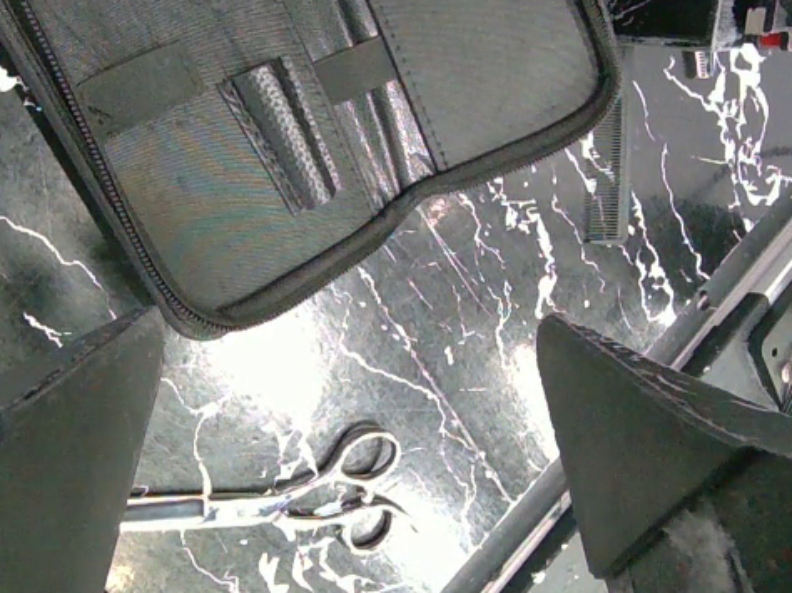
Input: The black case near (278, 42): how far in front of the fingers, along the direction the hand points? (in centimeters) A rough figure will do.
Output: 12
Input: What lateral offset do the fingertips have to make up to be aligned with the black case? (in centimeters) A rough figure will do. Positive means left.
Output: 3
